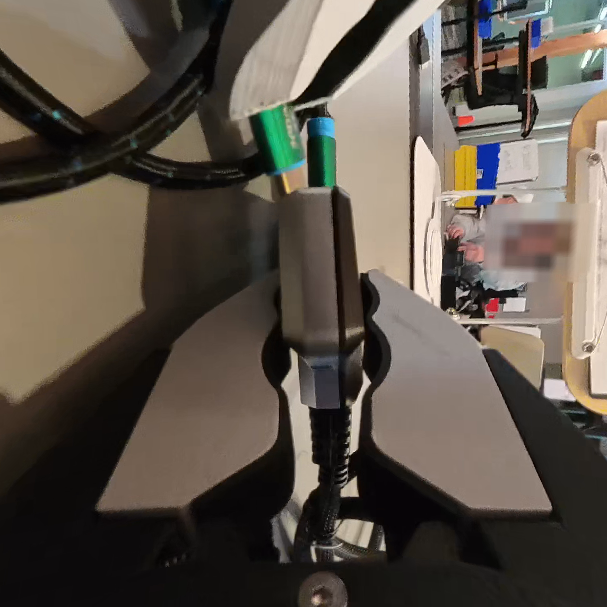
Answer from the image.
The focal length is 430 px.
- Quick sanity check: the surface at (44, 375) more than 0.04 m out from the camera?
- yes
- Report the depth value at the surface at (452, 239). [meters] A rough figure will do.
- 1.74 m
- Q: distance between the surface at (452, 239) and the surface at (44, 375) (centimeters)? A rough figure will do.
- 181 cm
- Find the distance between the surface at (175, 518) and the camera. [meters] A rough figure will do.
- 0.06 m
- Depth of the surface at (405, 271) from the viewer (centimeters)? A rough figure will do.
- 37 cm
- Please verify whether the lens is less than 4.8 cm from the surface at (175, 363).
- no
